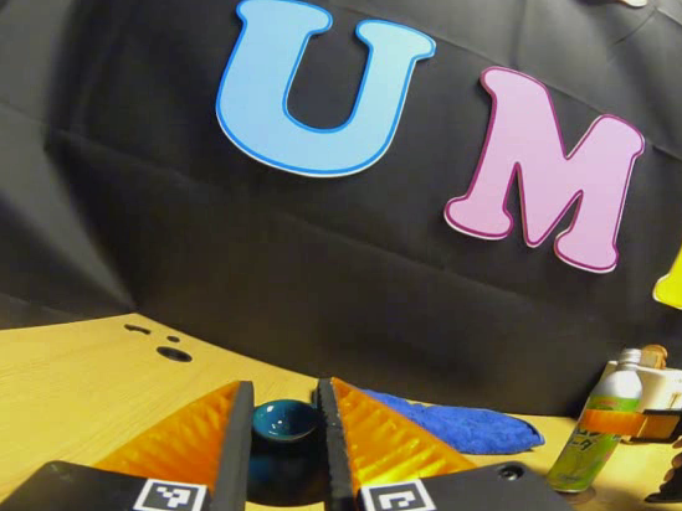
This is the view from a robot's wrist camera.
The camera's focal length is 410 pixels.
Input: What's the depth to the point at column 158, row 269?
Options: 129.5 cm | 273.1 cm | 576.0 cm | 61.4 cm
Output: 61.4 cm
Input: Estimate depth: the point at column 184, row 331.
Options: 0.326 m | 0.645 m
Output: 0.645 m
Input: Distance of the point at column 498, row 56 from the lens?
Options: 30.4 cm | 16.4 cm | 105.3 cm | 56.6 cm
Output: 56.6 cm
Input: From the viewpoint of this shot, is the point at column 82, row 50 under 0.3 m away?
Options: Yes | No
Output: No
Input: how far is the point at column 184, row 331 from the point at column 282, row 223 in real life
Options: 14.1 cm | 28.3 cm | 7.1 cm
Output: 28.3 cm
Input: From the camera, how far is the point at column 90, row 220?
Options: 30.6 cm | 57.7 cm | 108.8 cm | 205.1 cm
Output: 57.7 cm
